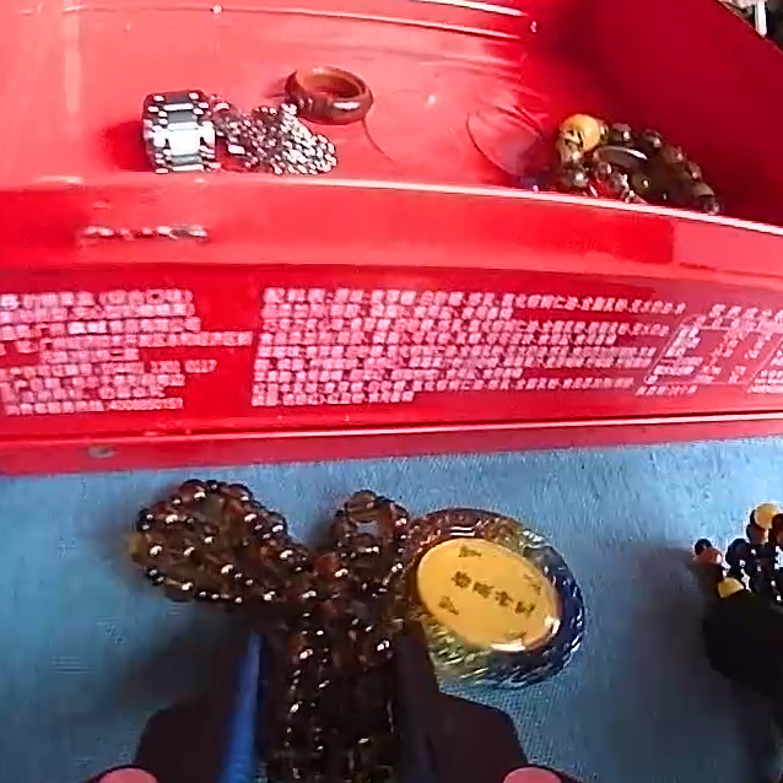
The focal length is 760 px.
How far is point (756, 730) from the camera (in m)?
0.129
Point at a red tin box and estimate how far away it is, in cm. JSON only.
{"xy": [104, 309], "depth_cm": 10.6}
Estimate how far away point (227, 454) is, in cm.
14.1
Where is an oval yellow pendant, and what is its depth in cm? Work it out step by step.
Position in the image: (473, 587)
Endpoints: (426, 551), (549, 639)
Apparent size = sqrt((549 - 426)^2 + (639 - 551)^2) = 151 px
Physical size ≈ 2.7 cm
Depth = focal length * physical size / apparent size = 760 * 2.7 / 151 = 13.6 cm
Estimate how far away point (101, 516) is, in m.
0.135
